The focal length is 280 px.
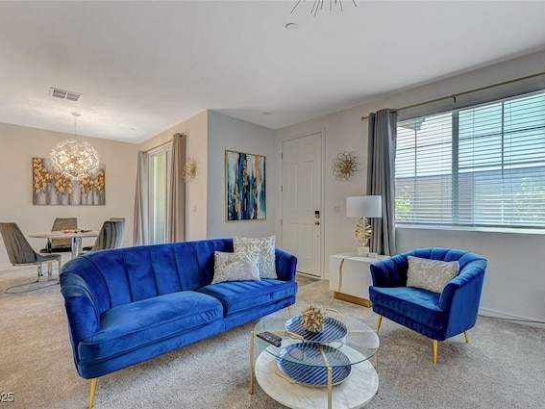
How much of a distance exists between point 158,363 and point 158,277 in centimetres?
73

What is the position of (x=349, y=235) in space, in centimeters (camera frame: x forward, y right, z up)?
(439, 119, -48)

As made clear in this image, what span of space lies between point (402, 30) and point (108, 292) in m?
3.33

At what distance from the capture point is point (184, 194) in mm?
4831

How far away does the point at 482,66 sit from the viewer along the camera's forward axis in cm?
317

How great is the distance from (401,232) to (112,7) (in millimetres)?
3853

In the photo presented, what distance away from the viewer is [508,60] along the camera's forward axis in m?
3.03

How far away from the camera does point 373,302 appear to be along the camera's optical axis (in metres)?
2.68

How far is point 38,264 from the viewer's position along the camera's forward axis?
4.37m

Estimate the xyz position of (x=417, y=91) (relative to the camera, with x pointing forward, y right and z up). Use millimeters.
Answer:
(3691, 1882, 1461)

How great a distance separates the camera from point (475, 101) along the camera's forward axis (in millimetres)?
3262

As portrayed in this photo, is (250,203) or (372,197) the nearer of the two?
(372,197)

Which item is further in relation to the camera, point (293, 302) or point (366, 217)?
point (366, 217)

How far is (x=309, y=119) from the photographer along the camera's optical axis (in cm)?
494

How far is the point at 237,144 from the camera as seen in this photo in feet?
15.9

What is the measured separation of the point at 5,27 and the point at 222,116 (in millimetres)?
2701

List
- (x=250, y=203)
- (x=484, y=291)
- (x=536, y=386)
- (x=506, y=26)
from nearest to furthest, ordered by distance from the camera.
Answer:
(x=536, y=386), (x=506, y=26), (x=484, y=291), (x=250, y=203)

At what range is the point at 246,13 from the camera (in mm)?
2205

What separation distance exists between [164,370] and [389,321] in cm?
222

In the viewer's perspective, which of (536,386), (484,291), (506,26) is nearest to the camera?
(536,386)

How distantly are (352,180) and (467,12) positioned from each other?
2.41 meters

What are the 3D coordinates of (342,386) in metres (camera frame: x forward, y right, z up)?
(1.67, 0.41, -1.07)

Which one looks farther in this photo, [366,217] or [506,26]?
[366,217]
